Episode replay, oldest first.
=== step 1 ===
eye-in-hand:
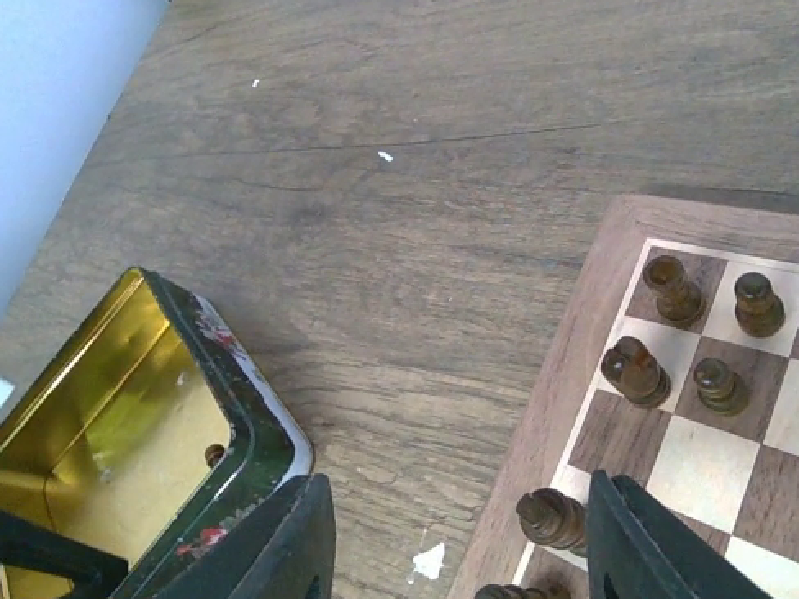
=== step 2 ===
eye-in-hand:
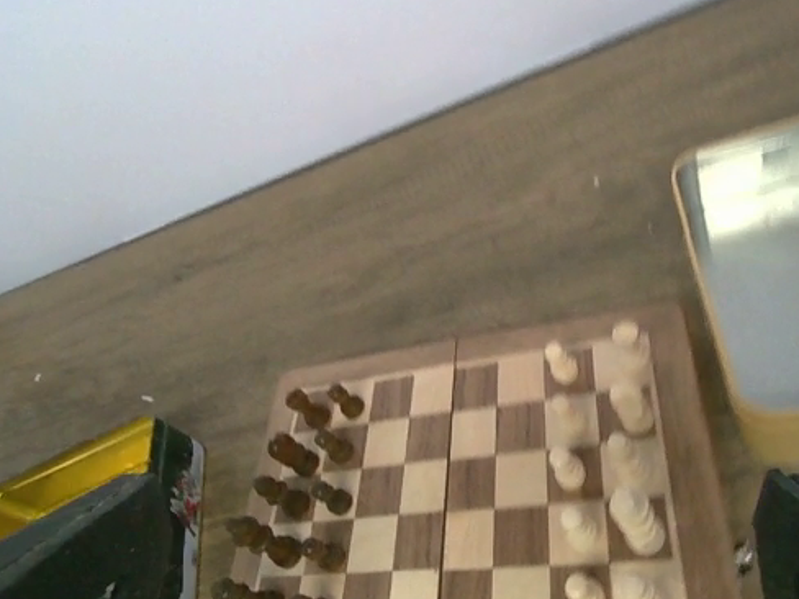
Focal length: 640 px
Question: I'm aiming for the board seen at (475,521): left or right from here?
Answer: right

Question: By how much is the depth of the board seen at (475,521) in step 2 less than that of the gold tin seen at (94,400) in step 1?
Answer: 0.071 m

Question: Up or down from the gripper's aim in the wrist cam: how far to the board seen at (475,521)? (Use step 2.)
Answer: 0.192 m down

